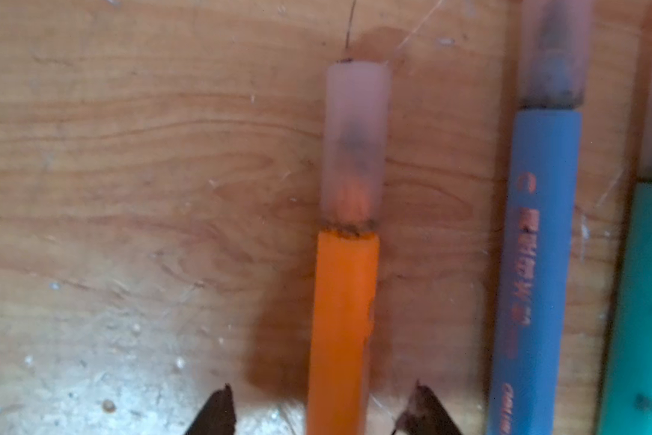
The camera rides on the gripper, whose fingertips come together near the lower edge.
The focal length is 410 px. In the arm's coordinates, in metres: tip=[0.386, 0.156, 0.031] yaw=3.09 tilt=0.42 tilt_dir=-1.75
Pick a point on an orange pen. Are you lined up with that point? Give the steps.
Orange pen: at (337, 308)
Going straight down, the gripper lands at: (316, 399)
Offset right in the image ~ 0.005 m
Offset up in the image ~ 0.021 m
Image right, in the arm's axes = (cos(yaw), sin(yaw)) = (cos(3.09), sin(3.09)) = (-0.999, 0.052)
Image up, in the arm's axes = (-sin(yaw), cos(yaw)) = (-0.052, -0.999)
Move = offset right * image right + offset up * image up = 0.005 * (-0.999, 0.052) + 0.021 * (-0.052, -0.999) = (-0.006, -0.021) m
New position = tip + move = (0.386, 0.156) + (-0.006, -0.021) = (0.380, 0.135) m
Distance to move = sqrt((-0.006)**2 + (-0.021)**2) = 0.022 m
Lined up (within 0.02 m)? 0.022 >= 0.02, so no
